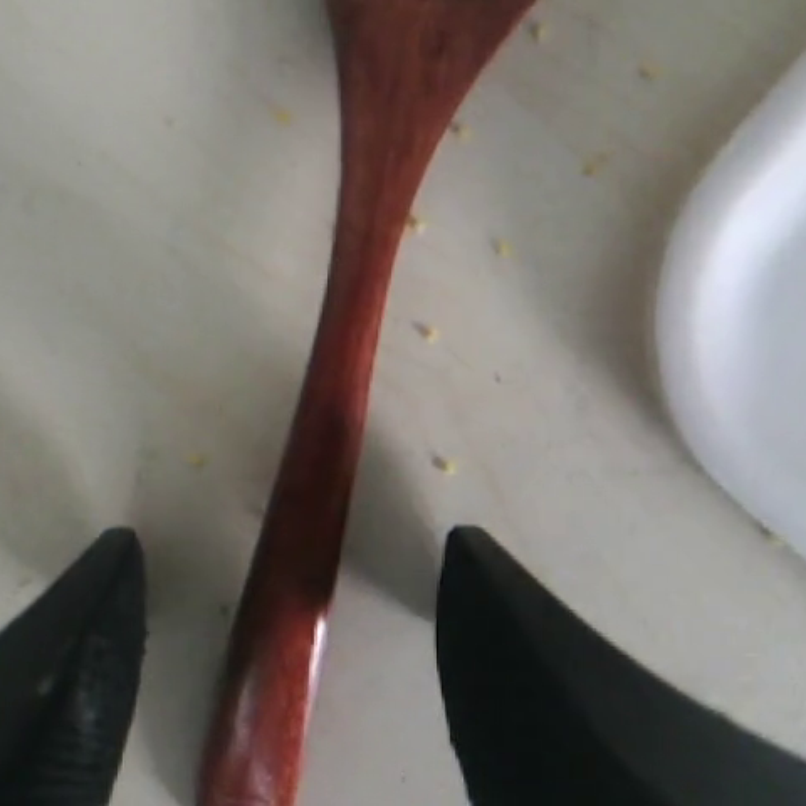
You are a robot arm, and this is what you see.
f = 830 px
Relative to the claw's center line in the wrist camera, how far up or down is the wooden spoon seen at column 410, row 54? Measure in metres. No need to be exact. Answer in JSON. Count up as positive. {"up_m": 0.07}
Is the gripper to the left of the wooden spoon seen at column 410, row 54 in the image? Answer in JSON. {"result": true}
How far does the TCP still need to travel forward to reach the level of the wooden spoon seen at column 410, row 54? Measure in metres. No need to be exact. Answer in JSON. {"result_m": 0.02}
